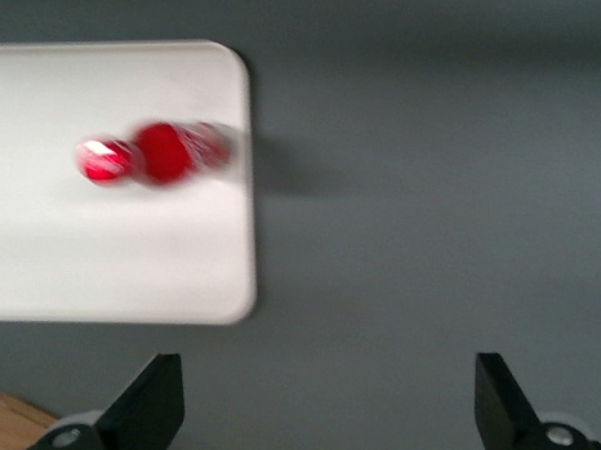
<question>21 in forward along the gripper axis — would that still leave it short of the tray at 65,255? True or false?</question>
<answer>false</answer>
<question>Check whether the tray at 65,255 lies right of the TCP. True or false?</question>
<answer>false</answer>
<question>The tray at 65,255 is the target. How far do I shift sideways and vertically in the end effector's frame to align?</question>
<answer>10.9 in to the left and 2.0 in down</answer>
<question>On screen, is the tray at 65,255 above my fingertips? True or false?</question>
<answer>true</answer>
